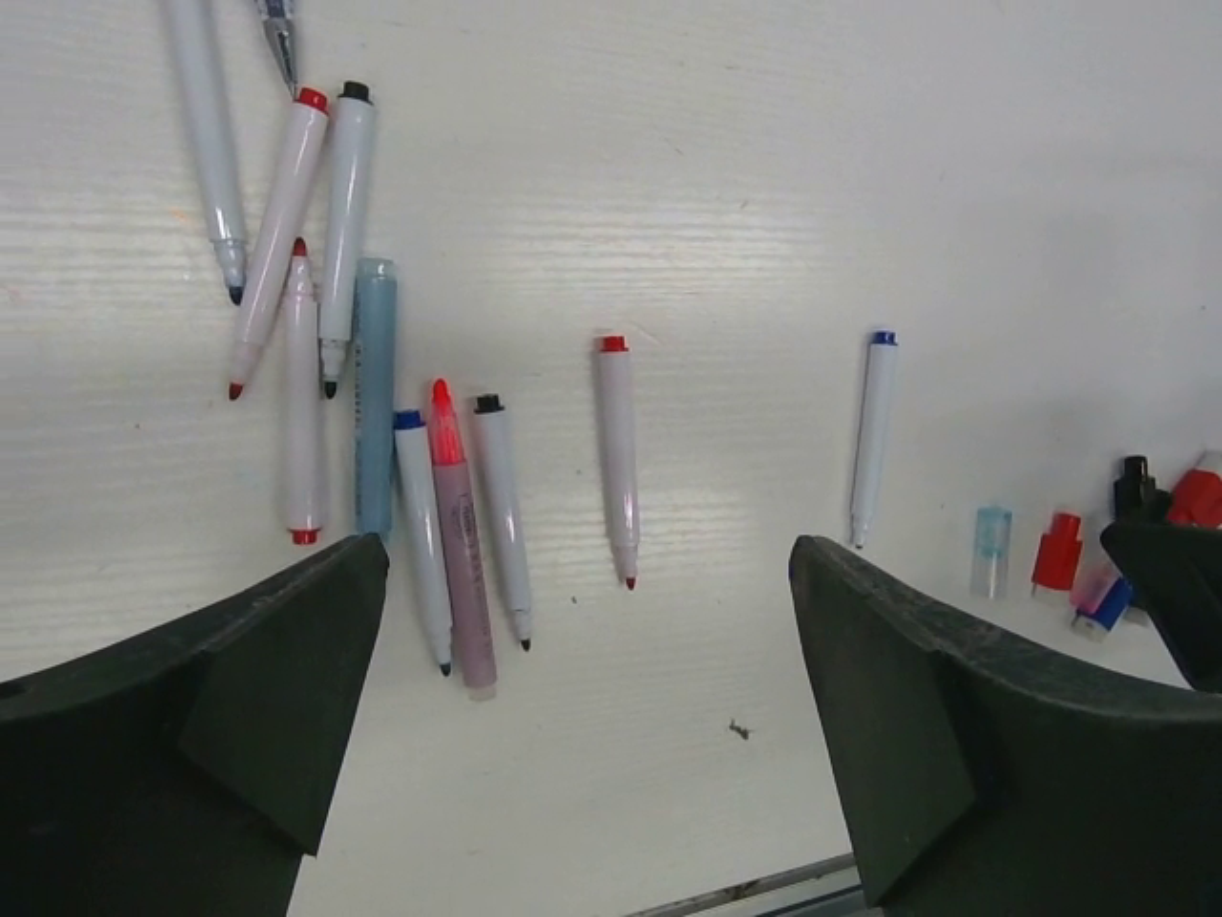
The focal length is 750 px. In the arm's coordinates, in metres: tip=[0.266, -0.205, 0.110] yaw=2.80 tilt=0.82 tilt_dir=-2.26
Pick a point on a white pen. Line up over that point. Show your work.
White pen: at (493, 438)
Going straight down, the gripper lands at: (493, 482)
Gap right in the image ≈ 0.000 m
Gap up in the image ≈ 0.014 m
Image right, in the arm's axes = (cos(yaw), sin(yaw)) = (cos(2.80), sin(2.80)) = (-0.942, 0.335)
Image up, in the arm's axes = (-sin(yaw), cos(yaw)) = (-0.335, -0.942)
Move = gap right · image right + gap up · image up = 0.000 · (-0.942, 0.335) + 0.014 · (-0.335, -0.942) = (-0.005, -0.013) m
Goal = tip + move = (0.266, -0.205) + (-0.005, -0.013) = (0.261, -0.218) m
Length of the move = √((-0.005)² + (-0.013)²) = 0.014 m
Lined up to begin with (within 0.02 m)? 0.014 < 0.02, so yes
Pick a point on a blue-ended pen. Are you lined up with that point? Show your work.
Blue-ended pen: at (375, 272)
Going straight down, the gripper lands at: (493, 482)
Gap right in the image ≈ -0.034 m
Gap up in the image ≈ 0.064 m
Image right, in the arm's axes = (cos(yaw), sin(yaw)) = (cos(2.80), sin(2.80)) = (-0.942, 0.335)
Image up, in the arm's axes = (-sin(yaw), cos(yaw)) = (-0.335, -0.942)
Move = gap right · image right + gap up · image up = -0.034 · (-0.942, 0.335) + 0.064 · (-0.335, -0.942) = (0.011, -0.072) m
Goal = tip + move = (0.266, -0.205) + (0.011, -0.072) = (0.277, -0.277) m
Length of the move = √(0.011² + (-0.072)²) = 0.073 m
Lined up (within 0.02 m)? 0.073 ≥ 0.02, so no
